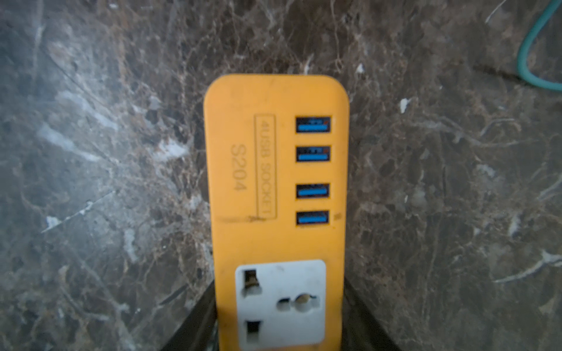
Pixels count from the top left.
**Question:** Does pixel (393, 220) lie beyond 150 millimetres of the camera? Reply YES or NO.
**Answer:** NO

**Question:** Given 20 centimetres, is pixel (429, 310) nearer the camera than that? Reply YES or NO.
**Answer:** YES

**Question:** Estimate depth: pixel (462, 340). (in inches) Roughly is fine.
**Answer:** Approximately 5 inches

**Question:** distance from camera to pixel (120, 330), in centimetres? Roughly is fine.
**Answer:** Approximately 10 centimetres

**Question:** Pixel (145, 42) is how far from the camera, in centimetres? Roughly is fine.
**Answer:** Approximately 8 centimetres

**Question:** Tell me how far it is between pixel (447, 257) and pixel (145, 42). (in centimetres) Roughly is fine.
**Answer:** Approximately 20 centimetres

